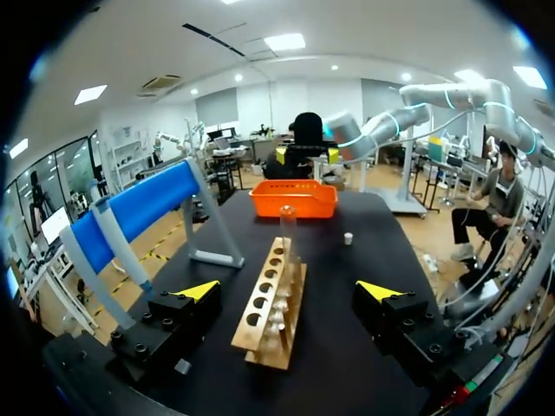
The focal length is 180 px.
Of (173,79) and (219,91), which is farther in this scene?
(219,91)

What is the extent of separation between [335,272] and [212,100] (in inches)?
253.73

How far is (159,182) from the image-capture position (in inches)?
9.90

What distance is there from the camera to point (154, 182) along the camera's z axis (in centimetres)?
24.1

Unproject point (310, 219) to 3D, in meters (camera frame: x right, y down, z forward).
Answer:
(0.078, 0.009, 0.612)

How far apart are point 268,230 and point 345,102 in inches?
206.20

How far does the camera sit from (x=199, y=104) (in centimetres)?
490.4

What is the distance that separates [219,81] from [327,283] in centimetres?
519.6

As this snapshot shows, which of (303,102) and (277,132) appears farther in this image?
(277,132)

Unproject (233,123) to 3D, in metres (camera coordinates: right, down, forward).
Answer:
(-1.683, -2.975, 5.149)

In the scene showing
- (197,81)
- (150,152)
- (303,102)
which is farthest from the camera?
(303,102)

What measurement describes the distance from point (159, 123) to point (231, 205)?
527.2 centimetres

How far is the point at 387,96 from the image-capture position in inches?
154.02

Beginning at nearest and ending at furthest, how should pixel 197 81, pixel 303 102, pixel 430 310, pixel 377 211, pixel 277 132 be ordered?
1. pixel 430 310
2. pixel 377 211
3. pixel 197 81
4. pixel 303 102
5. pixel 277 132

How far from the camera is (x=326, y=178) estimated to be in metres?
2.505

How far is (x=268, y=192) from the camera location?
73.2 cm

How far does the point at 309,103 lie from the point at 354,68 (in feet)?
5.603

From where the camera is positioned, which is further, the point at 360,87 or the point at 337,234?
the point at 360,87

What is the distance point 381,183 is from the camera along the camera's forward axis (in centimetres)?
325.0

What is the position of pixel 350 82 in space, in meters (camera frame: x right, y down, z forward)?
(1.801, -3.785, 3.941)

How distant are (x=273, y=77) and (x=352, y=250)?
5.364 m

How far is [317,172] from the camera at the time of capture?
1.976 m

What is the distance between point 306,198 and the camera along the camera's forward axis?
1.886ft
